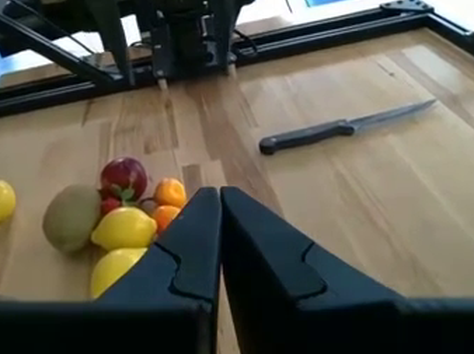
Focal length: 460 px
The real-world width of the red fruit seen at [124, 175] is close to 46 mm.
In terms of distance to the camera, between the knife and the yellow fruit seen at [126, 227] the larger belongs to the knife.
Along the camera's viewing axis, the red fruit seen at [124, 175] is 455 mm out.
